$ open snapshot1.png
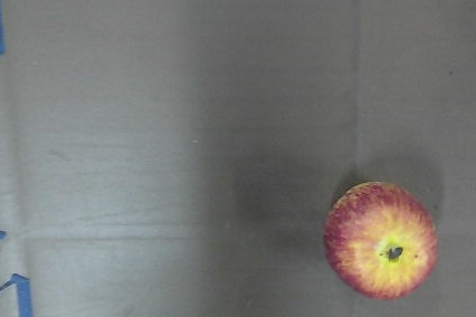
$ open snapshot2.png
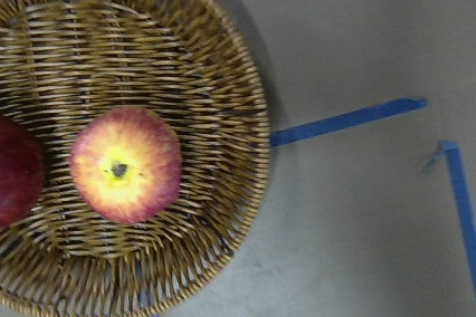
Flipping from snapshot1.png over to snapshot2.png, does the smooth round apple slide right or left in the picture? Left.
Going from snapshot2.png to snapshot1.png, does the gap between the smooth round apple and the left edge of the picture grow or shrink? Grow.
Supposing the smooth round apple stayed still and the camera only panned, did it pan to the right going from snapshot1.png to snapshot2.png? Yes.
